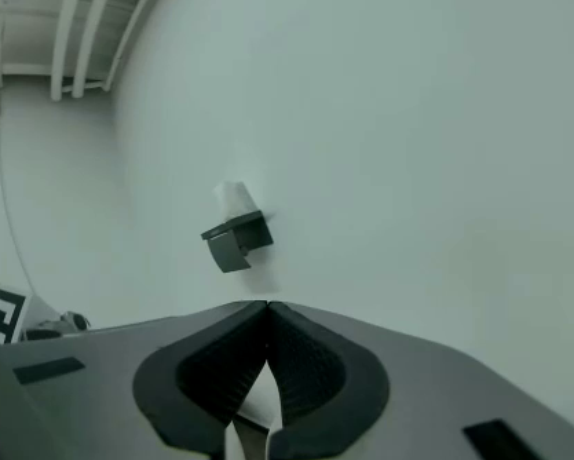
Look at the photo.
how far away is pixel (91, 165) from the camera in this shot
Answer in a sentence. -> The camera depth at pixel (91, 165) is 1066 mm.
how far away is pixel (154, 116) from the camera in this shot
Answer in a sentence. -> The camera depth at pixel (154, 116) is 808 mm.
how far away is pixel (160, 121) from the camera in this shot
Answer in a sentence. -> The camera depth at pixel (160, 121) is 789 mm.
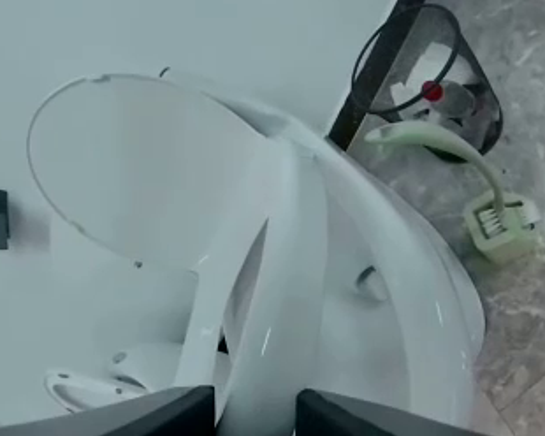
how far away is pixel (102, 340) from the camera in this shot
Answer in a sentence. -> The camera depth at pixel (102, 340) is 975 mm.
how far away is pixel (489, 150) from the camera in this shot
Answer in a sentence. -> The camera depth at pixel (489, 150) is 498 mm.
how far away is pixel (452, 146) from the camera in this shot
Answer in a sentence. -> The camera depth at pixel (452, 146) is 246 mm.
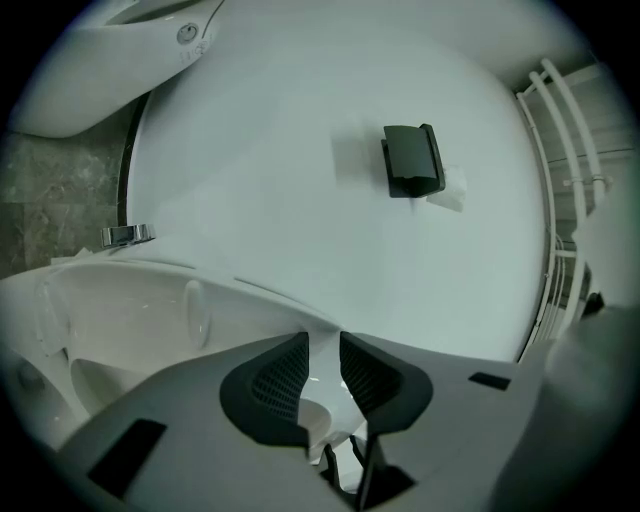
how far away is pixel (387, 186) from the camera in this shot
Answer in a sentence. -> The camera depth at pixel (387, 186) is 370 mm.
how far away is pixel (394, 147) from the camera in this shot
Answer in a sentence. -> The camera depth at pixel (394, 147) is 271 mm.
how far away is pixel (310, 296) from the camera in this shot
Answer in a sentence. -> The camera depth at pixel (310, 296) is 396 mm.
